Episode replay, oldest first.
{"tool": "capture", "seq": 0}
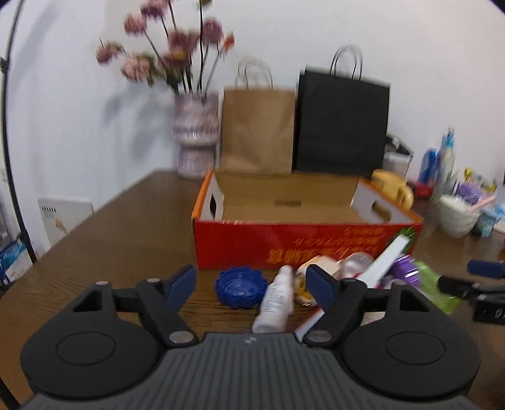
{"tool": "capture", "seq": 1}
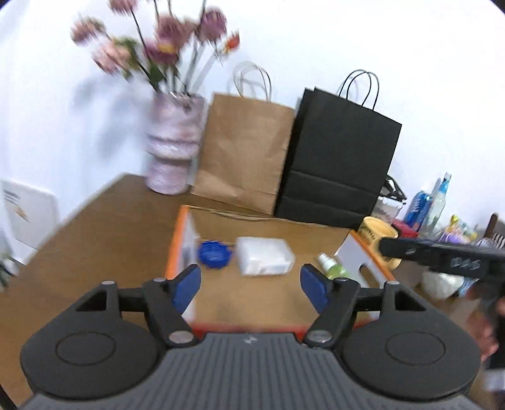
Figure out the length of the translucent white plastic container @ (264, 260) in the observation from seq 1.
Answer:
around 3.9 in
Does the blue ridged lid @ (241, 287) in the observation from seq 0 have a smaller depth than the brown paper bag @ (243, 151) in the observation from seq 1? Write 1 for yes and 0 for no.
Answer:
1
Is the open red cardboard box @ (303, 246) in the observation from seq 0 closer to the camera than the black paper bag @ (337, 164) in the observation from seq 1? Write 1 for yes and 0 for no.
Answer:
1
